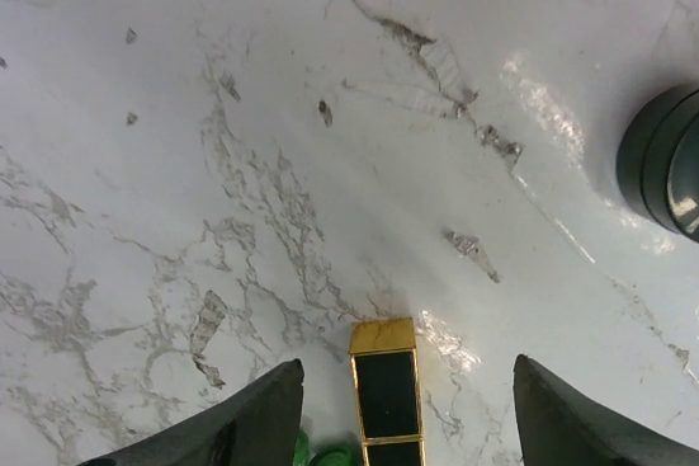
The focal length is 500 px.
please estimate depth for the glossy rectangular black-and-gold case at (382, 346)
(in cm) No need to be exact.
17
